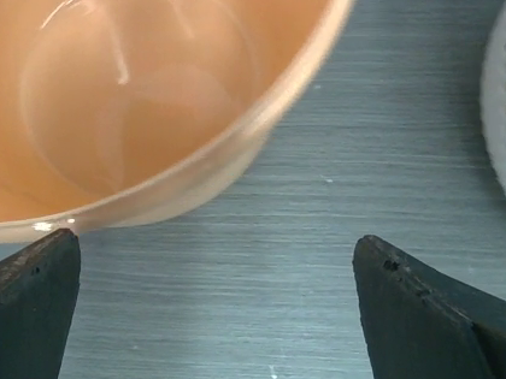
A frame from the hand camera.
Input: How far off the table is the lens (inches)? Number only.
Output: 15.2
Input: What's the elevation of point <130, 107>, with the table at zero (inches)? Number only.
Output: 2.5
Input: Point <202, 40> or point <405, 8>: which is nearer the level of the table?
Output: point <405, 8>
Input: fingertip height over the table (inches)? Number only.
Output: 9.3
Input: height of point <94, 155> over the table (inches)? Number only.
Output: 2.7
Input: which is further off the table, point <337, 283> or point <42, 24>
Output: point <42, 24>
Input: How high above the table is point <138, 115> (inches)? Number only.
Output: 2.5
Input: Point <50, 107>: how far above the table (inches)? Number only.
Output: 2.8
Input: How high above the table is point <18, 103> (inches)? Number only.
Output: 3.0
